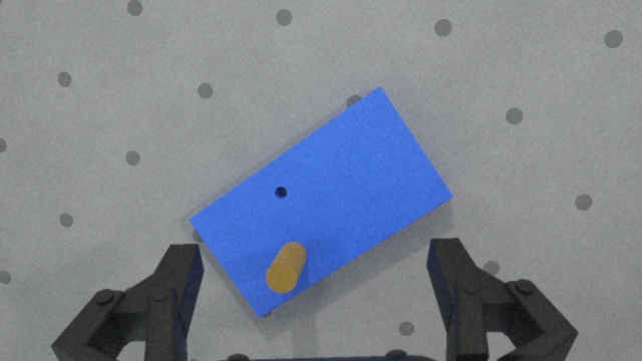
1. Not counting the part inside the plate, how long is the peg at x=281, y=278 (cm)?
about 2.7 centimeters
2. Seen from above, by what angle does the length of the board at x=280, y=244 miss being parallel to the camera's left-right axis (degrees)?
about 35 deg
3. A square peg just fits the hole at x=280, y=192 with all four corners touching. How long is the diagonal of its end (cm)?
about 0.5 centimeters
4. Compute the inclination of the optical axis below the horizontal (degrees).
about 79 deg
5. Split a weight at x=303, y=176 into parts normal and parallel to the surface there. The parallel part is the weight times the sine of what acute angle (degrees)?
about 0 deg
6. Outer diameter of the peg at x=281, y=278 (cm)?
about 1.2 centimeters
